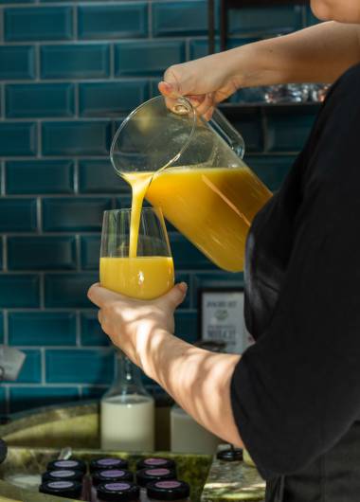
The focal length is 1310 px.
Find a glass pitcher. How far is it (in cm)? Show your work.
Location: (191, 175)
Opposite edges: (136, 109), (243, 268)
Size in pixels = √((243 − 136)² + (268 − 109)²) = 192 px
Physical size ≈ 25.8 cm
Distance from the camera = focal length × physical size ÷ size in pixels = 1310 × 25.8 ÷ 192 = 176.0 cm
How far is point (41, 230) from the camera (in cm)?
272.8
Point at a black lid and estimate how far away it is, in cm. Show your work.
Location: (118, 492)
Opposite edges: (97, 492), (139, 492)
Size in pixels = 139 − 97 = 42 px
Physical size ≈ 6.5 cm
Distance from the camera = focal length × physical size ÷ size in pixels = 1310 × 6.5 ÷ 42 = 202.7 cm
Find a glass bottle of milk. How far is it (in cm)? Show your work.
Location: (127, 411)
Opposite edges: (120, 351), (129, 451)
Size in pixels = √((129 − 120)² + (451 − 351)²) = 100 px
Physical size ≈ 18.6 cm
Distance from the camera = focal length × physical size ÷ size in pixels = 1310 × 18.6 ÷ 100 = 243.7 cm
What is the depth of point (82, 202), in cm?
271.2
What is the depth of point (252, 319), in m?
1.435
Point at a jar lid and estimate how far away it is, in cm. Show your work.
Location: (169, 490)
Opposite edges: (147, 490), (189, 490)
Size in pixels = 189 − 147 = 42 px
Physical size ≈ 6.5 cm
Distance from the camera = focal length × physical size ÷ size in pixels = 1310 × 6.5 ÷ 42 = 202.7 cm
